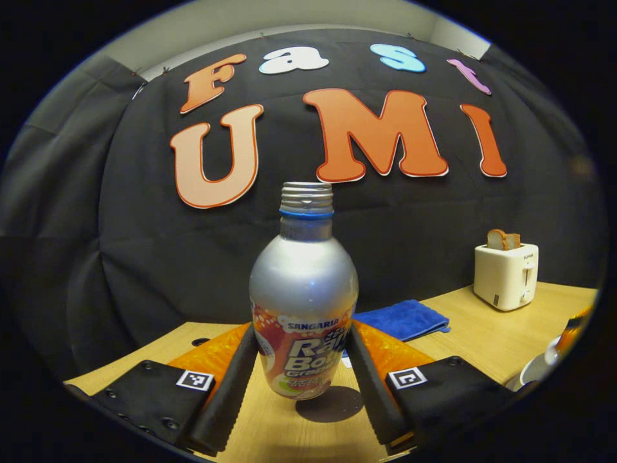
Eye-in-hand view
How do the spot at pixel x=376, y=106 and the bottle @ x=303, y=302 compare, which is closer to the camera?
The bottle @ x=303, y=302.
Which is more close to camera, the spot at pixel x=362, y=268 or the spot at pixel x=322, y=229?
The spot at pixel x=322, y=229.
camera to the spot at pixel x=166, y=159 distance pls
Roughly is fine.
0.46m.
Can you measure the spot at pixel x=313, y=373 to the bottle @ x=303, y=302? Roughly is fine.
0.07m.
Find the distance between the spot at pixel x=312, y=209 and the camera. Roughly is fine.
0.09m.
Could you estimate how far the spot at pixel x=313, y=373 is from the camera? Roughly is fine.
0.10m.
